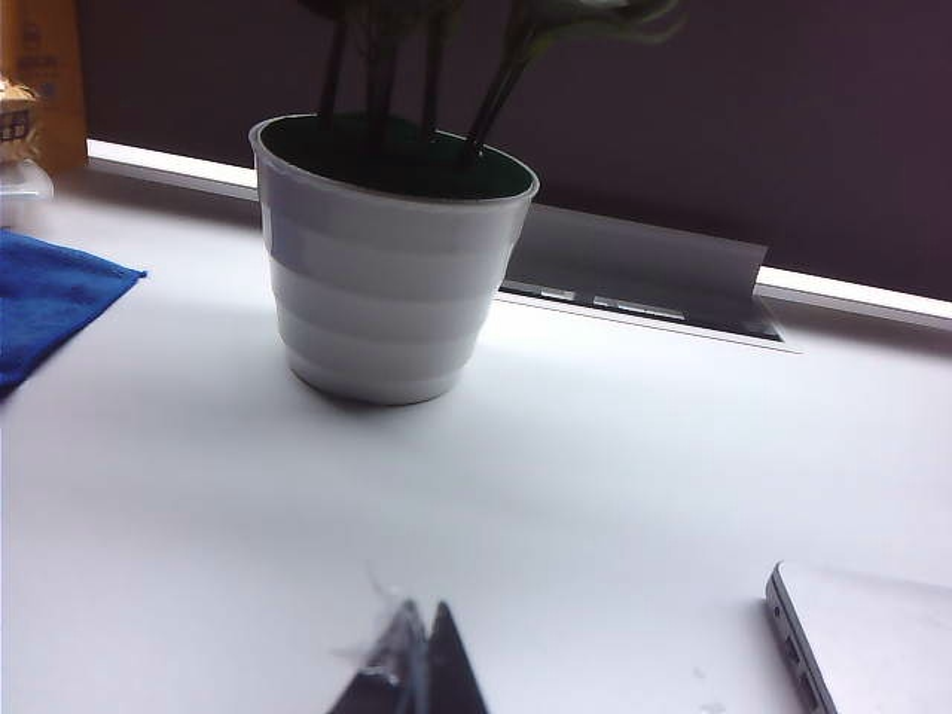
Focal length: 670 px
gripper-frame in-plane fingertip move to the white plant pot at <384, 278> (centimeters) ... left 5 and down 5
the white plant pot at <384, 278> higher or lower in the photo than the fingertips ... higher
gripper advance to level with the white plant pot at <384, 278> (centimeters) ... 25
